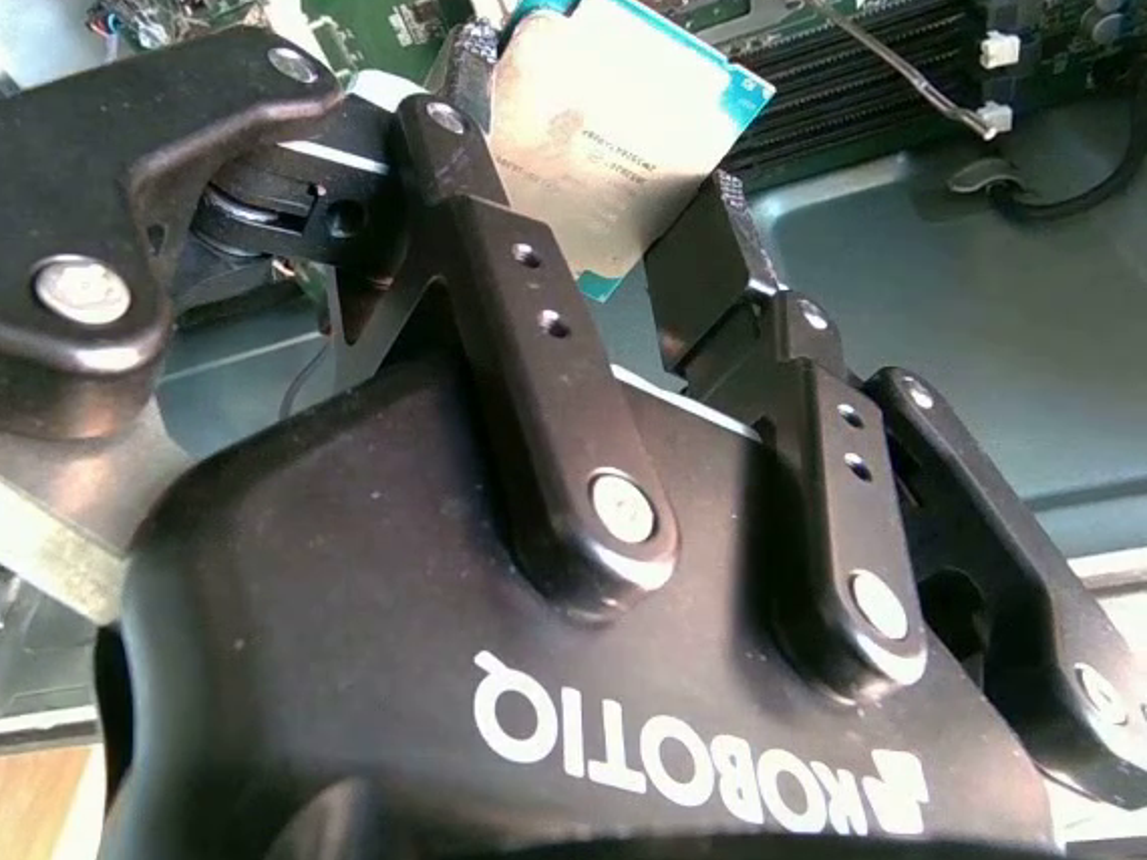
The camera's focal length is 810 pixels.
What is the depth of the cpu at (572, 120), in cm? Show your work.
Actual size: about 4.0 cm
Opposite edges: (493, 70), (692, 197)
Apparent size = sqrt((692 - 493)^2 + (197 - 70)^2) = 236 px
Depth = focal length * actual size / apparent size = 810 * 4.0 / 236 = 13.7 cm
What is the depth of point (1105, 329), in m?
0.188
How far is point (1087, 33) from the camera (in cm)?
21.7
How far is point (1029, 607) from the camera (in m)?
0.087
